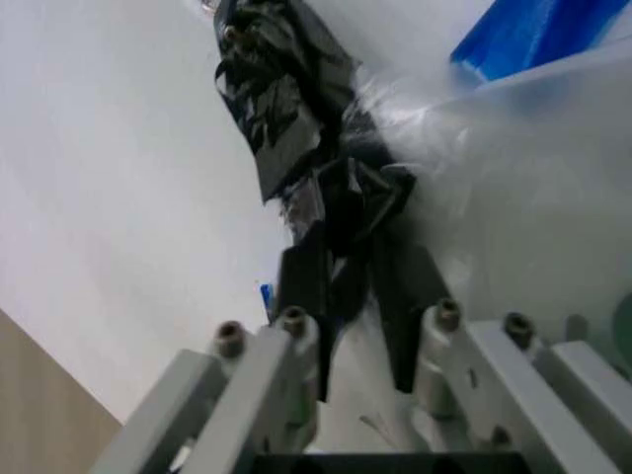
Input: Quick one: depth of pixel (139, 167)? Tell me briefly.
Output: Depth: 256 millimeters.
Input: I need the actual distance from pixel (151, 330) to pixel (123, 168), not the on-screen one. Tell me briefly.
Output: Best guess: 188 millimeters.
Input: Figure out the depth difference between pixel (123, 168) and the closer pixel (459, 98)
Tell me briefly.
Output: 143 millimeters, approximately.
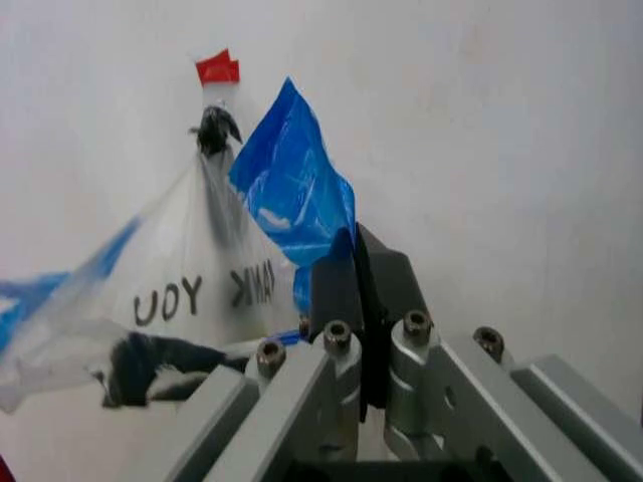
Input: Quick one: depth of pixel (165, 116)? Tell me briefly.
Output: Depth: 471 millimeters.
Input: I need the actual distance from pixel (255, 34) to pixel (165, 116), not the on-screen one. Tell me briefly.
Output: Best guess: 164 millimeters.
